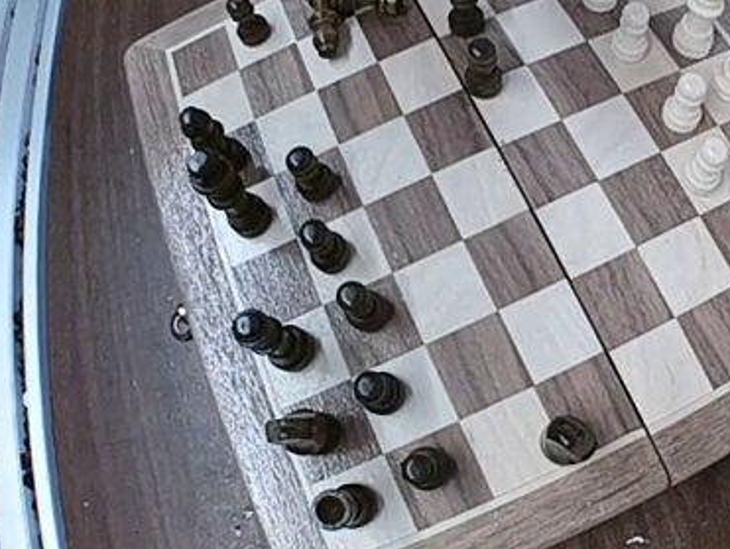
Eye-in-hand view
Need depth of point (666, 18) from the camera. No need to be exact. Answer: around 26 cm
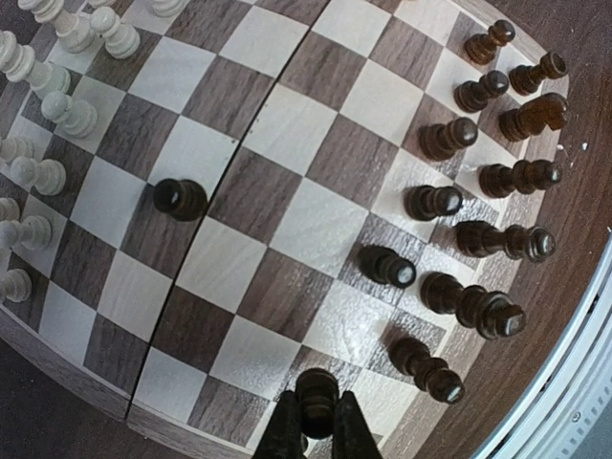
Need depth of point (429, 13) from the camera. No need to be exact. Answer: around 13 cm
